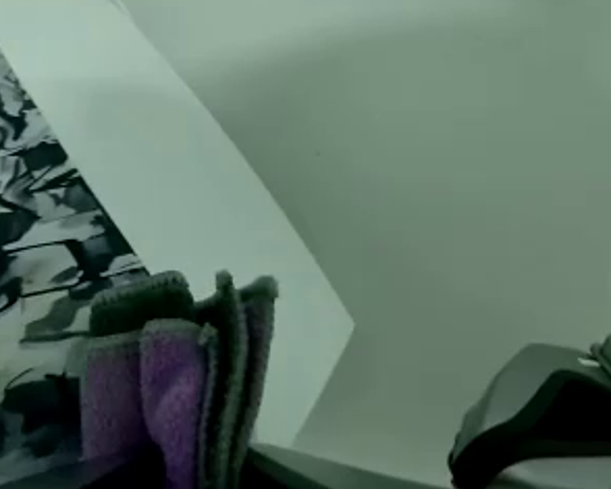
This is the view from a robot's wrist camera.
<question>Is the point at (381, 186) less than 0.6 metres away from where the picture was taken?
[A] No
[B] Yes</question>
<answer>B</answer>
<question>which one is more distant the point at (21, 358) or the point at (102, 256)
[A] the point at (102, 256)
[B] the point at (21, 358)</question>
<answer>A</answer>
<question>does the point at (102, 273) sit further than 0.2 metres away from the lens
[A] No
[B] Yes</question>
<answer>A</answer>
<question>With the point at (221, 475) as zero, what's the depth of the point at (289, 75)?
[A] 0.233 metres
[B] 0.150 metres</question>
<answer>A</answer>
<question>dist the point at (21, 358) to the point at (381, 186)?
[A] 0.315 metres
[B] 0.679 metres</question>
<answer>A</answer>
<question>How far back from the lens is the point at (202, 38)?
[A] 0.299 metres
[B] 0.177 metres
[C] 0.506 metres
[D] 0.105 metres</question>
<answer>A</answer>
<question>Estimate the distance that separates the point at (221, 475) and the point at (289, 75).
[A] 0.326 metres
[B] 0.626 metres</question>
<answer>A</answer>
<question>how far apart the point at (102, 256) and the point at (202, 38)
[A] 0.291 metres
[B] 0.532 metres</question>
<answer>A</answer>
